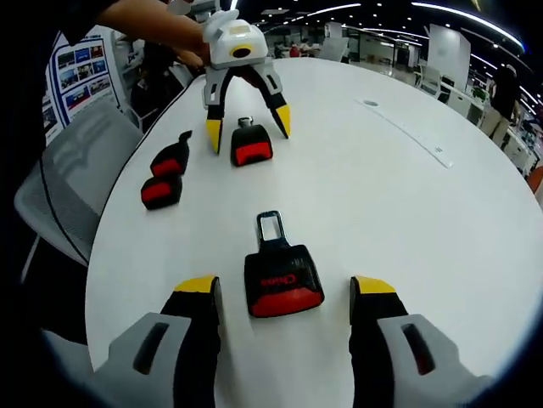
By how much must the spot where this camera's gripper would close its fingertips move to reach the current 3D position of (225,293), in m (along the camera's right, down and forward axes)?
(-0.046, 0.013, 0.000)

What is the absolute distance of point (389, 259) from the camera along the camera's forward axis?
0.422ft

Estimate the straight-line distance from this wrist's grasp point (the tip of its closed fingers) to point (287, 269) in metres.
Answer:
0.029

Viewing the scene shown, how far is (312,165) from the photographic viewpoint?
0.715 feet

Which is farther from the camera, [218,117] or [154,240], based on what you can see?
[218,117]

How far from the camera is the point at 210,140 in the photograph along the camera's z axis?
11.61 inches

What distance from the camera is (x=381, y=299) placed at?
0.226 ft

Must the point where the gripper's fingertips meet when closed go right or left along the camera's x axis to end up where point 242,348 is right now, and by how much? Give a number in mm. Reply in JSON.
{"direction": "left", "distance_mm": 29}

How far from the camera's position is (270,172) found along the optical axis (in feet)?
0.713

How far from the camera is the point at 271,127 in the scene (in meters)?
0.301

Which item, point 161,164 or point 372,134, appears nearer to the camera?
point 161,164

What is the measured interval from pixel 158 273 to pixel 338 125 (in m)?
0.341

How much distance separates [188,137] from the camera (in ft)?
1.035

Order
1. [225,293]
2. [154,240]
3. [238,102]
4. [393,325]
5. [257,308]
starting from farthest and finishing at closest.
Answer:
[238,102] → [154,240] → [225,293] → [257,308] → [393,325]

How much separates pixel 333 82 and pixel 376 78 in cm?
38.0

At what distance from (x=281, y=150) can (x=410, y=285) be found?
8.91 inches

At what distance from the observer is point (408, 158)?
0.217 metres

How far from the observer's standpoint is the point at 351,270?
0.128 m

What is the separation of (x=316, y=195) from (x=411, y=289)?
0.438ft

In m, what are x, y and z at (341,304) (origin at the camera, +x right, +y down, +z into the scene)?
(0.048, 0.078, 0.112)

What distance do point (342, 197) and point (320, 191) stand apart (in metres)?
0.025

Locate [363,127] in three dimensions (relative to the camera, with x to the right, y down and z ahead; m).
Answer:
(0.156, -0.131, 0.281)

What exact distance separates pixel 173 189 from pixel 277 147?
0.153 metres

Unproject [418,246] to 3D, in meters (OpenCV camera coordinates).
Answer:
(0.137, 0.045, 0.130)

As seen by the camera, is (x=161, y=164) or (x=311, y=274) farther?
(x=161, y=164)

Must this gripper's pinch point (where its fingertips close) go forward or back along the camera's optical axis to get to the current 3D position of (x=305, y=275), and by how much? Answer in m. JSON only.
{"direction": "back", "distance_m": 0.025}

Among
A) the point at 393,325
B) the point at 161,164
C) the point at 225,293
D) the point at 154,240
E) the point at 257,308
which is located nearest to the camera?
the point at 393,325
